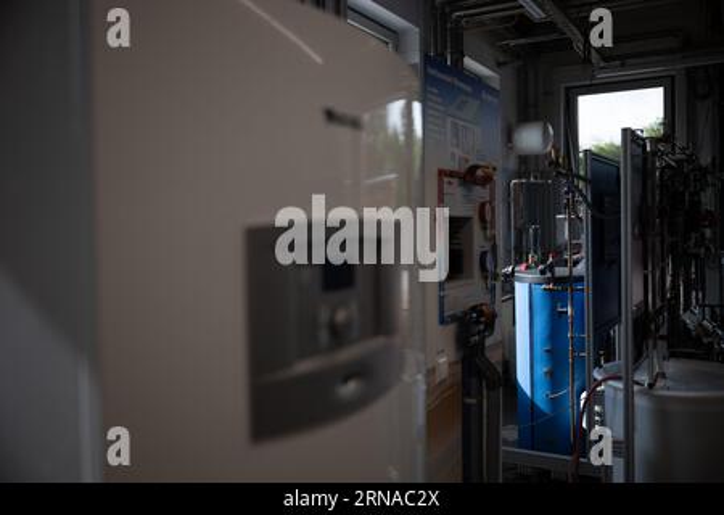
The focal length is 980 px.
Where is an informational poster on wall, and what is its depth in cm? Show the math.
Pixel: (464, 181)
Opposite edges: (454, 68), (470, 306)
Span in the image = √((470 − 454)² + (306 − 68)²) = 239 px
Actual span ≈ 116.8 cm
Depth = focal length × actual span ÷ span in the image = 980 × 116.8 ÷ 239 = 478.9 cm
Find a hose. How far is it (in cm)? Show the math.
Pixel: (580, 424)
Opposite edges: (570, 480), (605, 375)
Span in the image = √((605 − 570)² + (480 − 375)²) = 111 px
Actual span ≈ 53.3 cm
Depth = focal length × actual span ÷ span in the image = 980 × 53.3 ÷ 111 = 470.6 cm
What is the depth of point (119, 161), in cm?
249.6
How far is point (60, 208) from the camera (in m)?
2.567
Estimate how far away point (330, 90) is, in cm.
272.0
